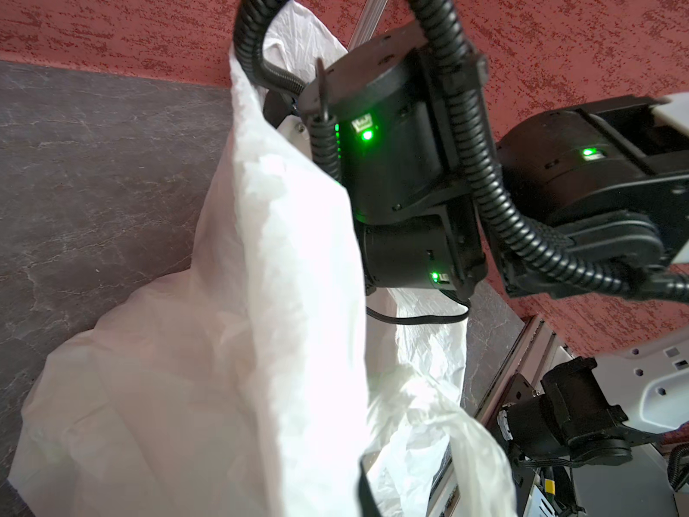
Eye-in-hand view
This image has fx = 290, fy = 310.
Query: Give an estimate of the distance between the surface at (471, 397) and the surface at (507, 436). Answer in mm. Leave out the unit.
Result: 55
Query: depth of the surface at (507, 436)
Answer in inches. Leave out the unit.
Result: 15.2
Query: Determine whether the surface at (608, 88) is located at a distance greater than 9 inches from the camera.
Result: Yes
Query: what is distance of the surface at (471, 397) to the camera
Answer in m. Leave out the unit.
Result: 0.421
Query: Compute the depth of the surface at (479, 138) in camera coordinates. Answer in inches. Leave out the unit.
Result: 3.7
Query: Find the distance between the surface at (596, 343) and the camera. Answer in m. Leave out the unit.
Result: 0.601
